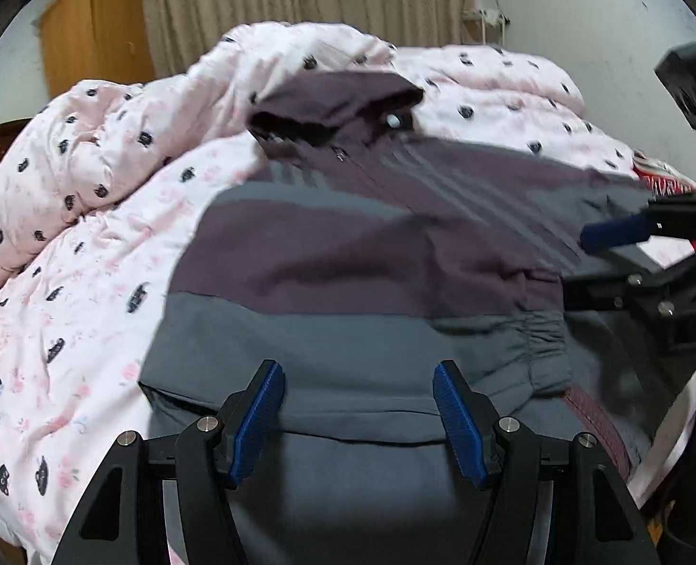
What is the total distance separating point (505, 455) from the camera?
2.34 inches

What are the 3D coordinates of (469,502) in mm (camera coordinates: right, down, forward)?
(46, 84, 81)

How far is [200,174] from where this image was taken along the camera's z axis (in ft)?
1.201

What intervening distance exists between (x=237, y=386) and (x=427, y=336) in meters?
0.086

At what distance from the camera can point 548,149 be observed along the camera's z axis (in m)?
0.321

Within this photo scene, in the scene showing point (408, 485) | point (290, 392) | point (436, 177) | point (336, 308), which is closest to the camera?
point (408, 485)

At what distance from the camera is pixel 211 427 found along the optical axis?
0.069 metres

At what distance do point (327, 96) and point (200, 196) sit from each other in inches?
8.18

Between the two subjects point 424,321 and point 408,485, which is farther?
point 424,321

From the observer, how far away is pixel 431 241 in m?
0.153

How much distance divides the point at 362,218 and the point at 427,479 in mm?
143

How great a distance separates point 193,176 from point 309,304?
1.132 feet

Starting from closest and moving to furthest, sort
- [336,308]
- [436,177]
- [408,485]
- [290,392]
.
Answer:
[408,485]
[290,392]
[336,308]
[436,177]

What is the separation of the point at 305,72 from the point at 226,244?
368 millimetres

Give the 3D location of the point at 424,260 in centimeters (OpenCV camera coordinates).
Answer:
(3.9, -1.1, 14.8)

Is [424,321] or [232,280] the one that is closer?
[424,321]

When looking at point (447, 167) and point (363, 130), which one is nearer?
point (447, 167)

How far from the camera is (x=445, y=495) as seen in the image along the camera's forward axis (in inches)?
3.35

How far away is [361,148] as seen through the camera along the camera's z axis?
12.04 inches

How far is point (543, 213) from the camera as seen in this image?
20.1cm

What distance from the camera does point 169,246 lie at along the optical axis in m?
0.249

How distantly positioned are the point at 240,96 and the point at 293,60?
10.9cm

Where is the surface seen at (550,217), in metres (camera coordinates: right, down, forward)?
(0.166, -0.055, 0.195)
